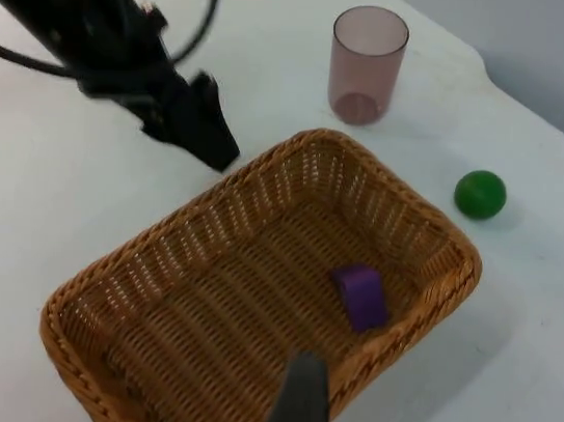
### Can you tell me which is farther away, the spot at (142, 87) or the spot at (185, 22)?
the spot at (185, 22)

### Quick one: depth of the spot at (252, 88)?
0.681 m

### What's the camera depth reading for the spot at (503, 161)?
0.634 m

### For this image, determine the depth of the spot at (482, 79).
0.705 m

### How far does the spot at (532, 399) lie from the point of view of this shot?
0.490 m

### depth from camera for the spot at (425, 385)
0.493 m

